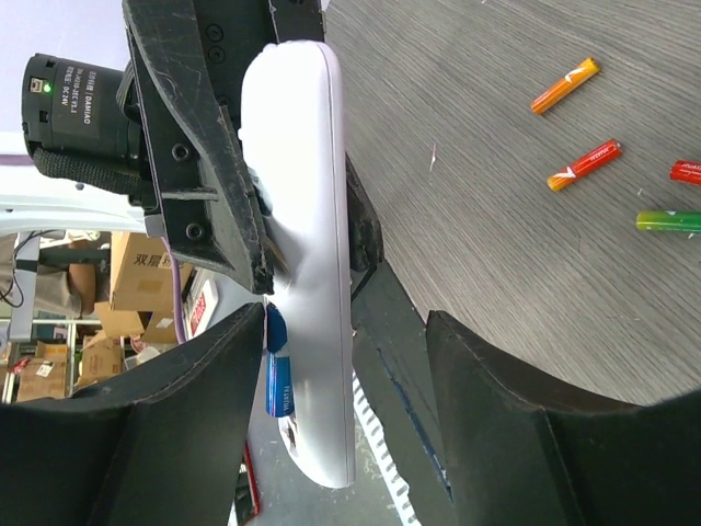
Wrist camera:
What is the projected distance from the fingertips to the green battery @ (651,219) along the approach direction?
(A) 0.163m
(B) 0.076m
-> (B) 0.076m
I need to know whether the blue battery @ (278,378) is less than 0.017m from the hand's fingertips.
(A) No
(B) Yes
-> (A) No
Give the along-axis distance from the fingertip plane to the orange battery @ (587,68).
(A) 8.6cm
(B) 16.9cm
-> (B) 16.9cm
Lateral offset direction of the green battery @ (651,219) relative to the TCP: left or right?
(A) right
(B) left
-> (A) right
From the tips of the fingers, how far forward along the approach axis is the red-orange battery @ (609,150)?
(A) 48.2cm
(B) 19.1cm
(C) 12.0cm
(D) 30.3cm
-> (C) 12.0cm
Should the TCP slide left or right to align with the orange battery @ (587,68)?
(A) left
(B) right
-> (B) right
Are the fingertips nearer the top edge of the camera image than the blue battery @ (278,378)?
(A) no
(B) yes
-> (B) yes
